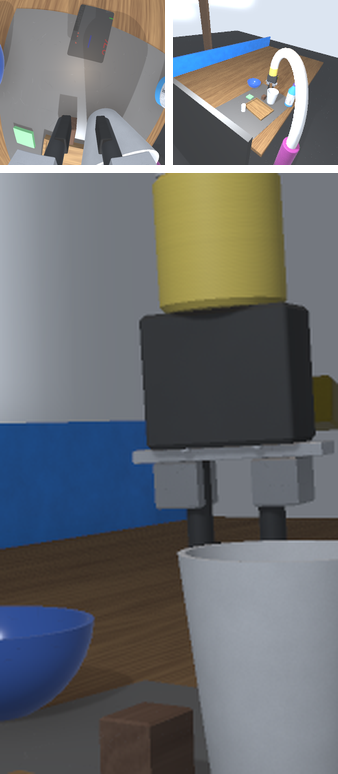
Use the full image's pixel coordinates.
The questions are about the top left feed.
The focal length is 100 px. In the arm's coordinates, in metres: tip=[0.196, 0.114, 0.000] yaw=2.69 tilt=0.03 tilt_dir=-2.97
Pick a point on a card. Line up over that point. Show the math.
Card: at (91, 33)
Where the gripper would land: (82, 95)
Gap right in the picture ≈ 0.011 m
Gap up in the picture ≈ 0.095 m
Picture right, in the arm's axes = (cos(yaw), sin(yaw)) = (cos(2.69), sin(2.69)) = (-0.900, 0.436)
Picture up, in the arm's axes = (-sin(yaw), cos(yaw)) = (-0.436, -0.900)
Move = gap right × picture right + gap up × picture up = 0.011 × (-0.900, 0.436) + 0.095 × (-0.436, -0.900) = (-0.051, -0.081) m
Goal = tip + move = (0.196, 0.114) + (-0.051, -0.081) = (0.145, 0.033) m
Length of the move = √((-0.051)² + (-0.081)²) = 0.096 m
Lined up before the move (within 0.02 m)? 0.096 ≥ 0.02, so no
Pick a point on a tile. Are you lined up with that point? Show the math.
Tile: at (24, 137)
Where the gripper would land: (82, 95)
Gap right in the picture ≈ -0.120 m
Gap up in the picture ≈ -0.092 m
Picture right, in the arm's axes = (cos(yaw), sin(yaw)) = (cos(2.69), sin(2.69)) = (-0.900, 0.436)
Picture up, in the arm's axes = (-sin(yaw), cos(yaw)) = (-0.436, -0.900)
Move = gap right × picture right + gap up × picture up = -0.120 × (-0.900, 0.436) + (-0.092) × (-0.436, -0.900) = (0.148, 0.030) m
Goal = tip + move = (0.196, 0.114) + (0.148, 0.030) = (0.344, 0.144) m
Length of the move = √(0.148² + 0.030²) = 0.151 m
Lined up (within 0.02 m)? 0.151 ≥ 0.02, so no
